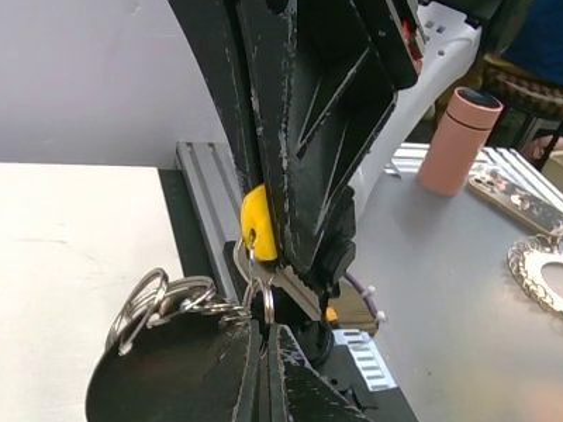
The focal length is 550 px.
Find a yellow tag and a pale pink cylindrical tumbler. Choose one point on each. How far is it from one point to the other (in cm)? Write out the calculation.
Yellow tag: pixel (258, 235), depth ≈ 16.8 cm
Pale pink cylindrical tumbler: pixel (473, 110), depth ≈ 69.9 cm
Difference in the image plane ≈ 32.8 cm
Depth difference = 69.9 - 16.8 = 53.1 cm
Straight-line distance = sqrt(difference in the image plane^2 + depth difference^2) = sqrt(32.8^2 + 53.1^2) = 62.4 cm
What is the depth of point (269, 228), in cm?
17.0
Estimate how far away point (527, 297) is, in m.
0.644
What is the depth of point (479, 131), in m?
0.717
